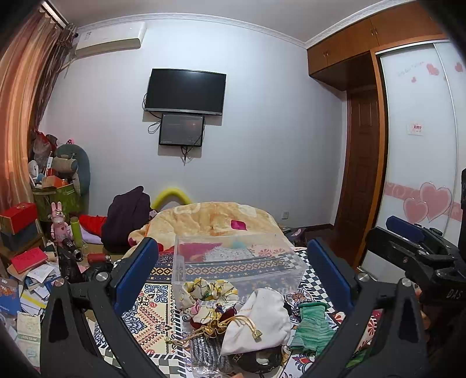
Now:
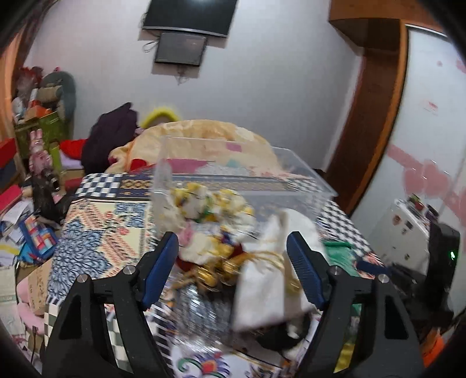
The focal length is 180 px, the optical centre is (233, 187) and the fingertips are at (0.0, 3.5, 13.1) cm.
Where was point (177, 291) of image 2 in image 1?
[191, 340]
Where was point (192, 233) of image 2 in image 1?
[200, 307]
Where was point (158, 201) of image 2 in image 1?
[176, 288]
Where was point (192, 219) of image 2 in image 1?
[199, 299]
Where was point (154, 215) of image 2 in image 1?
[174, 294]
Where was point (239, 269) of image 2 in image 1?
[227, 325]
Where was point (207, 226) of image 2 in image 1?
[208, 302]
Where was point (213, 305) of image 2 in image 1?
[214, 347]
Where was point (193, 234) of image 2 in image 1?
[200, 307]
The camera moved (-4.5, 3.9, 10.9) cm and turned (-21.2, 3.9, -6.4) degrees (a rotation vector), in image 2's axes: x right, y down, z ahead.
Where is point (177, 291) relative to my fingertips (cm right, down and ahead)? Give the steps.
In image 1: (191, 340)
Lens distortion: too large to triangulate
Depth by eye ≈ 14.3 cm
Right of the camera ≈ -5.3 cm
Down from the camera ≈ 9.8 cm
From the fingertips = (right, down, depth) − fingertips = (-5.3, 9.8, 14.3) − (0.0, 3.5, 13.1) = (-5.3, 6.3, 1.2) cm
Would closing now pinch that exact spot? no
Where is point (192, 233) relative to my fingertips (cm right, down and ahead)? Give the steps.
In image 1: (200, 307)
Lens distortion: too large to triangulate
Depth by eye ≈ 15.6 cm
Right of the camera ≈ -3.7 cm
Down from the camera ≈ 4.1 cm
From the fingertips = (right, down, depth) − fingertips = (-3.7, 4.1, 15.6) − (0.0, 3.5, 13.1) = (-3.7, 0.6, 2.5) cm
Would closing now pinch that exact spot? no
